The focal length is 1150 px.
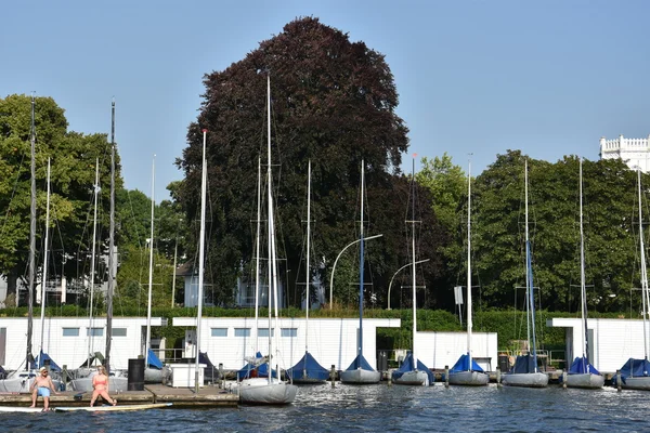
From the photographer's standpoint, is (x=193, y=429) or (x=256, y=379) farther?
(x=256, y=379)

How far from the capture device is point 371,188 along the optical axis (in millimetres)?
74188

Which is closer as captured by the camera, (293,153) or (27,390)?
(27,390)

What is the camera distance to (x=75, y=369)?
59844 mm

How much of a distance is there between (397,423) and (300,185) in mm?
29992

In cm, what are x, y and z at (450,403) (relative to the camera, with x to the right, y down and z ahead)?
(565, 844, 5188)

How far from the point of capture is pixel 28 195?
75125 mm

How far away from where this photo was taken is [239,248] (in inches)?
2854

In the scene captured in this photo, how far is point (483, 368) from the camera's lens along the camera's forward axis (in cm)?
6694

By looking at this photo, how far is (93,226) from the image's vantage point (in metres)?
75.1

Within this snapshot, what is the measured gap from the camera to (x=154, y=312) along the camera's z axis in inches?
2763

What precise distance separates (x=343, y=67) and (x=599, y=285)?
2229cm

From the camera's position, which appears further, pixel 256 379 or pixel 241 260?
pixel 241 260

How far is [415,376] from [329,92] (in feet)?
75.3

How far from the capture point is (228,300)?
73.4 m

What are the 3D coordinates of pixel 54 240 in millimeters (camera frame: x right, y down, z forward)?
(-18161, 1638, 77188)

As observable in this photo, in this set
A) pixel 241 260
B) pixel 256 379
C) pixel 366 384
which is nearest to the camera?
pixel 256 379

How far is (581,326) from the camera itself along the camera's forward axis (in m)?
67.5

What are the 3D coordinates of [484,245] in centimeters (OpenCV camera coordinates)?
(1107, 199, 7956)

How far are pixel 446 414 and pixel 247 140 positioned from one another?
30.7m

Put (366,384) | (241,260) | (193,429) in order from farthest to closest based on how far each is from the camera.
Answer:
1. (241,260)
2. (366,384)
3. (193,429)

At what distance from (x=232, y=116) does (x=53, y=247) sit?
15485mm

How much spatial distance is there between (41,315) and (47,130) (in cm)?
2227
